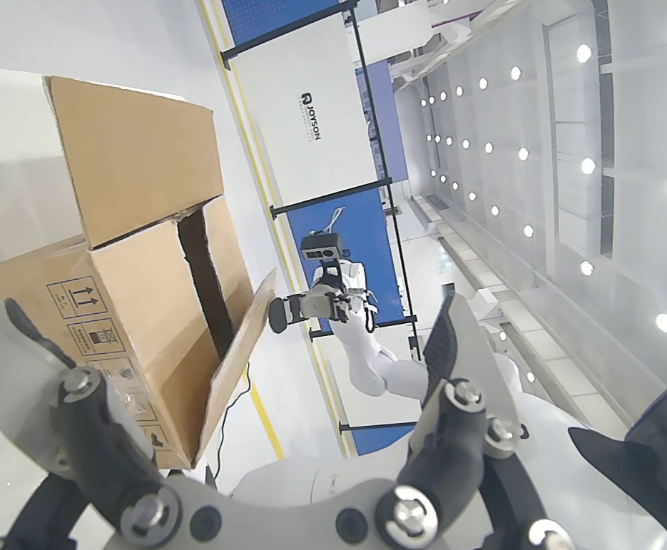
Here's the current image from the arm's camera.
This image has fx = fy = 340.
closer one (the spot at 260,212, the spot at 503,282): the spot at 260,212
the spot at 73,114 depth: 0.21m
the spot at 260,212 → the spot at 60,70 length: 2.06m
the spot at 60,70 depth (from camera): 1.15m
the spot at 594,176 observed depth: 4.62m
